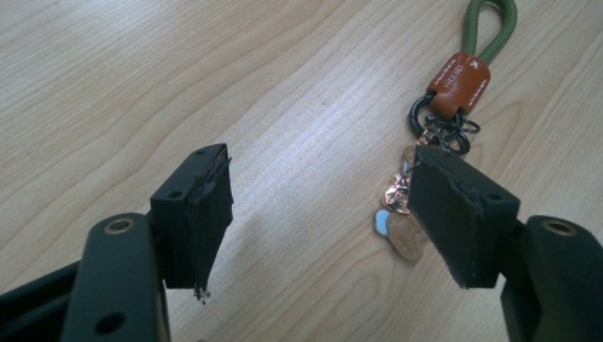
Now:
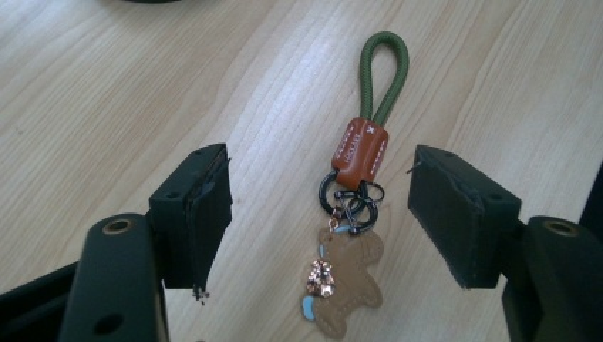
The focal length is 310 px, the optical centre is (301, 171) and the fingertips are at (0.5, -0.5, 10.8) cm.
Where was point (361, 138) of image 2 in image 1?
[464, 69]
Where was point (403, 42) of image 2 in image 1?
[513, 2]
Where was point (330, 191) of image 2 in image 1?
[422, 114]
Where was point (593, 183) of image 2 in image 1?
out of view
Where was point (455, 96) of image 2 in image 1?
[560, 64]
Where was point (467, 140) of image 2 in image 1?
[570, 105]
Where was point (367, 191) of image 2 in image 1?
[462, 122]
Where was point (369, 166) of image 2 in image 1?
[468, 97]
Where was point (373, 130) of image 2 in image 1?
[477, 65]
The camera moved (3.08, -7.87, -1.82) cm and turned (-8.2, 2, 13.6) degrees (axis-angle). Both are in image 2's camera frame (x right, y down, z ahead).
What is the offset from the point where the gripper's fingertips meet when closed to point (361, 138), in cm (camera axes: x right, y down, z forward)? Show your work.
Same point in image 1: (464, 69)
Lens distortion: small
With the camera's turn undone = (464, 69) rotated by (8.2, -2, -13.6) degrees = (426, -18)
Disparity in y = -18 - 138 = -156 px
Pixels from centre = -18 - 171 = -189 px
Depth = (focal length * move down - pixels from centre * move ahead) / disparity = (310 * (-7.87) - (-189) * (-1.82)) / (-156) = (-2439.7 - 343.98) / (-156) = -2783.68 / (-156) = 17.8 cm
Right of the camera = (x - centre x) * depth / focal length = (361 - 301) * 17.8 / 310 = 3.4 cm
Down from the camera = (y - centre y) * depth / focal length = (138 - 171) * 17.8 / 310 = -1.9 cm
Offset = (right, down, depth) - fingertips = (3.4, -1.9, 17.8) - (0.5, -0.5, 10.8) = (2.9, -1.4, 7.0) cm
Between the fingers? no
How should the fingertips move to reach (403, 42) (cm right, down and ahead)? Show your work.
Same point in image 1: (513, 2)
Lens distortion: small
With the camera's turn undone = (513, 2) rotated by (8.2, -2, -13.6) degrees = (465, -106)
Disparity in y = -106 - 42 = -148 px
Pixels from centre = -106 - 171 = -277 px
Depth = (focal length * move down - pixels from centre * move ahead) / disparity = (310 * (-7.87) - (-277) * (-1.82)) / (-148) = (-2439.7 - 504.14) / (-148) = -2943.84 / (-148) = 19.9 cm
Right of the camera = (x - centre x) * depth / focal length = (403 - 301) * 19.9 / 310 = 6.5 cm
Down from the camera = (y - centre y) * depth / focal length = (42 - 171) * 19.9 / 310 = -8.3 cm
Offset = (right, down, depth) - fingertips = (6.5, -8.3, 19.9) - (0.5, -0.5, 10.8) = (6.0, -7.8, 9.1) cm
Between the fingers? no
